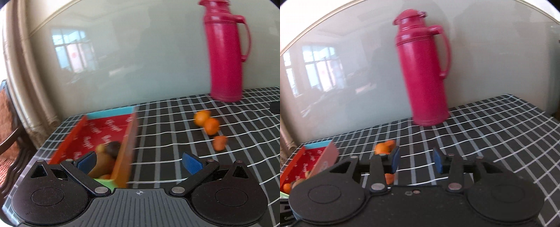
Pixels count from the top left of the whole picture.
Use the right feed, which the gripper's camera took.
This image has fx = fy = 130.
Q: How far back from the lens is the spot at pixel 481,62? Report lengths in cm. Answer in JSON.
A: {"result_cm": 45.8}
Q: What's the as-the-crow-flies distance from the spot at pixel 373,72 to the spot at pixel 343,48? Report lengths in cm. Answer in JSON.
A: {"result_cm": 16.9}
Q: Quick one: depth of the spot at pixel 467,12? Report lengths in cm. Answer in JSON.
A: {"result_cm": 36.8}
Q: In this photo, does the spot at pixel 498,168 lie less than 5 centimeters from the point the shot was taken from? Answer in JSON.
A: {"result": false}
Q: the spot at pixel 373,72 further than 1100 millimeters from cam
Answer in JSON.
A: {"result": false}
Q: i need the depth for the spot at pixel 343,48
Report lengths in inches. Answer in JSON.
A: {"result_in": 15.7}
